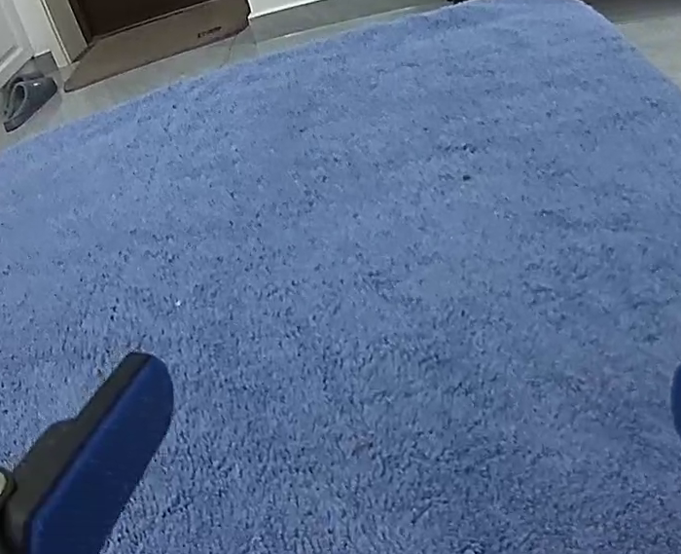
Q: Farther one, the blue fleece @ (x=384, y=255) or the spot at (x=165, y=466)?
A: The blue fleece @ (x=384, y=255) sits farther back.
Q: Judging from the image, how far is the spot at (x=65, y=502) from the blue fleece @ (x=384, y=255)? A rough figure will do.
A: About 8 in.
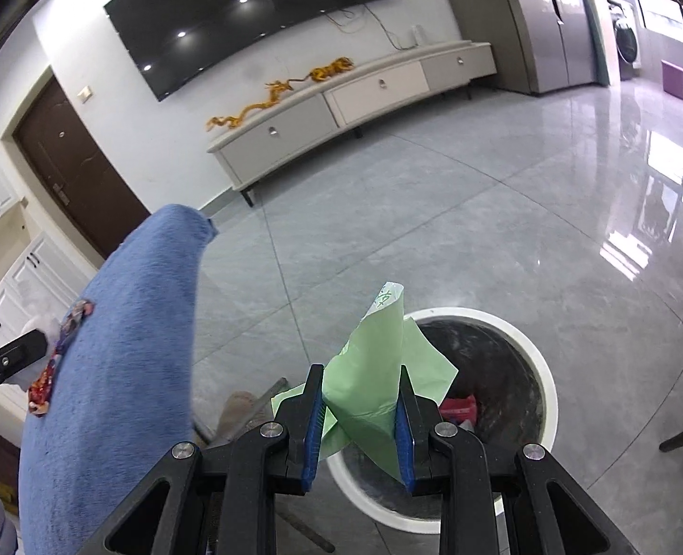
Q: Farther one, the spot at (x=239, y=157) or the bin @ (x=536, y=355)?
A: The spot at (x=239, y=157) sits farther back.
Q: Judging from the image, how far is the bin @ (x=536, y=355) from the spot at (x=348, y=154)? A rough figure will do.
A: About 56 in.
